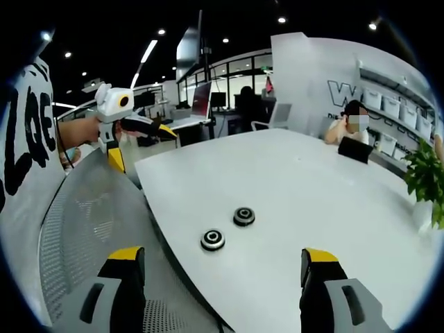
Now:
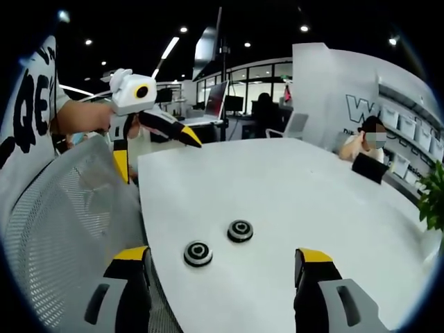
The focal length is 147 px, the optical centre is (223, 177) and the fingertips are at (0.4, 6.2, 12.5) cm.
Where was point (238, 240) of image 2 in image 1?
[243, 224]
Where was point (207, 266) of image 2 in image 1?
[222, 249]
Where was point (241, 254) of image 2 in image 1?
[248, 236]
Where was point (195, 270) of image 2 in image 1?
[212, 254]
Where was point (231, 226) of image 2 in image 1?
[236, 213]
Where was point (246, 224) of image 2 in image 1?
[248, 210]
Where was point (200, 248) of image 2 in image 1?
[214, 234]
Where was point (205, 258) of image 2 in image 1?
[219, 243]
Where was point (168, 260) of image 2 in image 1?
[187, 249]
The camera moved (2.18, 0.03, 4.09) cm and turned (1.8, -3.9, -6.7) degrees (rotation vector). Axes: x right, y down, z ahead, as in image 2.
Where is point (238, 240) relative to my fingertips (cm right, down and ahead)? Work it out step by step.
Match in image 1: (243, 224)
Lens distortion: small
Without the rotation = (243, 224) rotated by (-1.8, 3.9, 6.7) degrees = (248, 232)
Disparity in x = 248 - 238 = 10 px
Pixels from centre = 248 - 223 = 25 px
Depth = (focal length · move right - pixels from centre · move ahead) / disparity = (147 · 2.18 - 25 · 4.09) / 10 = (320.46 - 102.25) / 10 = 218.21 / 10 = 21.8 cm
Right of the camera ≈ 2.3 cm
Down from the camera ≈ 10.1 cm
From the fingertips = (right, down, depth) - fingertips = (2.3, 10.1, 21.8) - (0.4, 6.2, 12.5) = (1.9, 3.9, 9.3) cm
Between the fingers? no
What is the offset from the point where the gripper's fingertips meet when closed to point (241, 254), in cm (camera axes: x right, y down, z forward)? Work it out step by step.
Match in image 1: (248, 236)
Lens distortion: small
Without the rotation = (248, 236) rotated by (-1.8, 3.9, 6.7) degrees = (251, 245)
Disparity in x = 251 - 241 = 10 px
Pixels from centre = 251 - 223 = 28 px
Depth = (focal length · move right - pixels from centre · move ahead) / disparity = (147 · 2.18 - 28 · 4.09) / 10 = (320.46 - 114.52) / 10 = 205.94 / 10 = 20.6 cm
Right of the camera ≈ 2.8 cm
Down from the camera ≈ 12.2 cm
From the fingertips = (right, down, depth) - fingertips = (2.8, 12.2, 20.6) - (0.4, 6.2, 12.5) = (2.4, 6.0, 8.1) cm
Between the fingers? no
